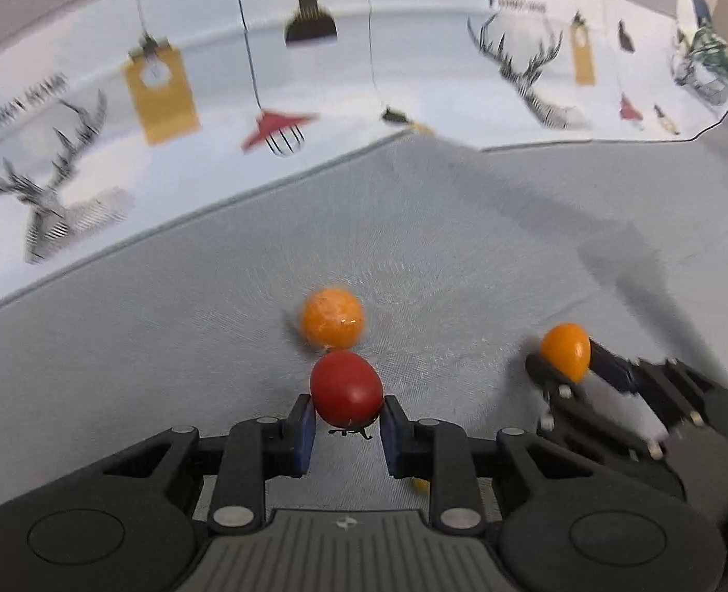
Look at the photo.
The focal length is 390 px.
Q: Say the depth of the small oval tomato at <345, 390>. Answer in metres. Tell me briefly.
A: About 0.132 m.
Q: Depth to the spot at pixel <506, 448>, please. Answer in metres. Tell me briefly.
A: 0.086 m.
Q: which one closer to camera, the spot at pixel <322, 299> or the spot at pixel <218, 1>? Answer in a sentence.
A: The spot at pixel <322, 299> is nearer.
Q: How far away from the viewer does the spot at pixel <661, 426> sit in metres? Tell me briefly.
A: Roughly 0.202 m from the viewpoint.
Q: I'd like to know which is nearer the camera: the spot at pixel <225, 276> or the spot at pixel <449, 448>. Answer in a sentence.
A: The spot at pixel <449, 448> sits closer.
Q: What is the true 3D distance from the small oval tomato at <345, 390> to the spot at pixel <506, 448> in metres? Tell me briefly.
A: About 0.062 m, straight-line.
